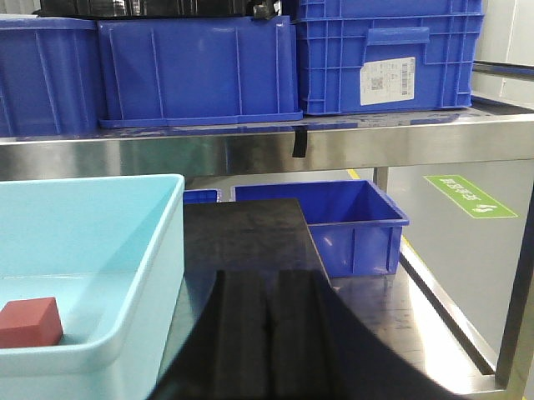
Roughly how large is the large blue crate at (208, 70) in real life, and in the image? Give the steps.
Real size ≈ 32.4 cm
Opposite edges: (104, 74), (295, 68)
Size in pixels = √((295 - 104)² + (74 - 68)²) = 191 px
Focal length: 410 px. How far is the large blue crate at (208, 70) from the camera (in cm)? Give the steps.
Depth = focal length × real size / size in pixels = 410 × 32.4 / 191 = 69.5 cm
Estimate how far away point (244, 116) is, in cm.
73.2
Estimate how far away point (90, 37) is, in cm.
66.3
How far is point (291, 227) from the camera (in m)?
0.53
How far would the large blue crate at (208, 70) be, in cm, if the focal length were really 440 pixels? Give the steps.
Depth = focal length × real size / size in pixels = 440 × 32.4 / 191 = 74.6 cm
